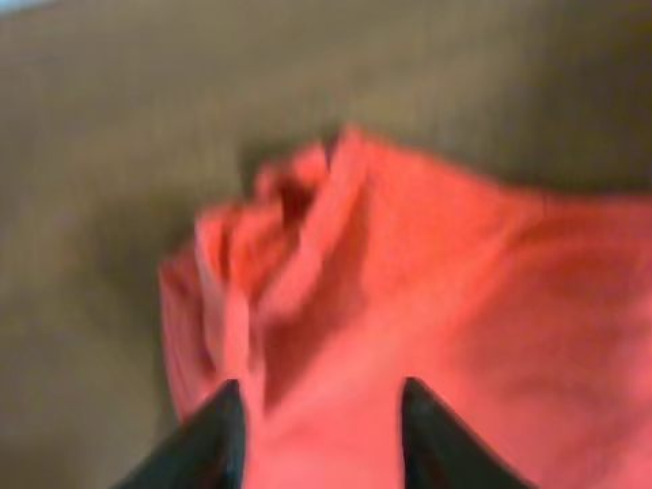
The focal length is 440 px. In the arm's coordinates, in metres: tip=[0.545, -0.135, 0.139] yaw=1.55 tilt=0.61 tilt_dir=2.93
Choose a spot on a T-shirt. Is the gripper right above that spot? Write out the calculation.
T-shirt: at (501, 313)
Where the gripper would land: (288, 346)
Offset right in the image ≈ 0.125 m
Offset up in the image ≈ 0.019 m
Image right, in the arm's axes = (cos(yaw), sin(yaw)) = (cos(1.55), sin(1.55)) = (0.021, 1.000)
Image up, in the arm's axes = (-sin(yaw), cos(yaw)) = (-1.000, 0.021)
Move = offset right × image right + offset up × image up = 0.125 × (0.021, 1.000) + 0.019 × (-1.000, 0.021) = (-0.016, 0.125) m
Goal = tip + move = (0.545, -0.135) + (-0.016, 0.125) = (0.529, -0.010) m
Length of the move = √((-0.016)² + 0.125²) = 0.126 m
Lined up (within 0.02 m)? 0.126 ≥ 0.02, so no
